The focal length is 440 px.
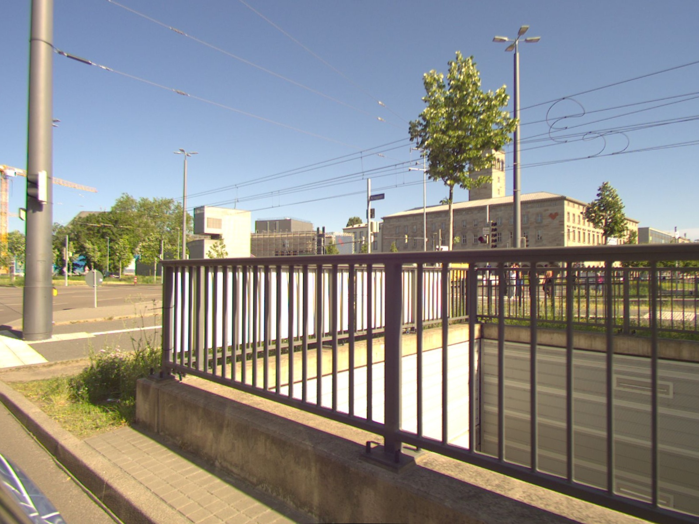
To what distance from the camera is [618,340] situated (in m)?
6.33

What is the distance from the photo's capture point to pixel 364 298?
5.69 meters

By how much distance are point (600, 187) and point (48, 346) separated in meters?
22.9

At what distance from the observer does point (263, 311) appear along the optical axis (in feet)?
44.9

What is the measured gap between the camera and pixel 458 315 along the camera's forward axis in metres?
7.48

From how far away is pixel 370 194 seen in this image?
15733 millimetres

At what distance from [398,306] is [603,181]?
19672 millimetres

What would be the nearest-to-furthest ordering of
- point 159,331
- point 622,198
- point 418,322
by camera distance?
point 418,322
point 159,331
point 622,198

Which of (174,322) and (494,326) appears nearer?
(494,326)

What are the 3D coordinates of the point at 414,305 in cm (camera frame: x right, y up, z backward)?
(100, -65, -659)

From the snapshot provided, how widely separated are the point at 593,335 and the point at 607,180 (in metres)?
17.8

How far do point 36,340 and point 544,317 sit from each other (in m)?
10.0

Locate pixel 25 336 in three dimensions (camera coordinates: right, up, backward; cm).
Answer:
(-677, -151, -933)

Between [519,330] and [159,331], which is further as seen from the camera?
[159,331]

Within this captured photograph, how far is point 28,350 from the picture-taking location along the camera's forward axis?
24.9ft

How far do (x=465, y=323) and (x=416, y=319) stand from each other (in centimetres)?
143

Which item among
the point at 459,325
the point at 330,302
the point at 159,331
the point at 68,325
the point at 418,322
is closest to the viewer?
the point at 330,302

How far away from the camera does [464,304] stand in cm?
770

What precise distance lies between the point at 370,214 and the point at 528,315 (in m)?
8.21

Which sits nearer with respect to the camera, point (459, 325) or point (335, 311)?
point (335, 311)

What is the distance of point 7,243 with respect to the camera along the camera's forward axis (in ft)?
163

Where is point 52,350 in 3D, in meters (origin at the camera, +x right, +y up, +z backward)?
(-5.14, -1.49, -7.69)

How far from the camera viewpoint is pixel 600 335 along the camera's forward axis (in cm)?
649
